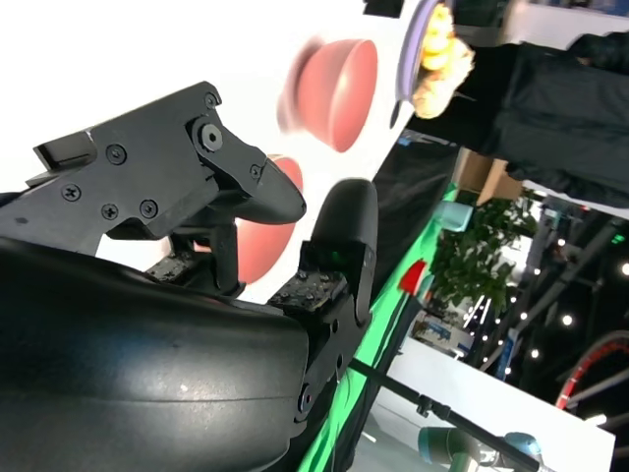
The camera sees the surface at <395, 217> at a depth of 1.0 m.
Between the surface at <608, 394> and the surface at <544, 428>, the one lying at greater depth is the surface at <608, 394>.
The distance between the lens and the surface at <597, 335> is 3.8 m.
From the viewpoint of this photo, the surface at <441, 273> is 3.1 m away.
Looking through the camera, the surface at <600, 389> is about 3.7 m away.
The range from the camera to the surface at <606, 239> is 3.5 m.
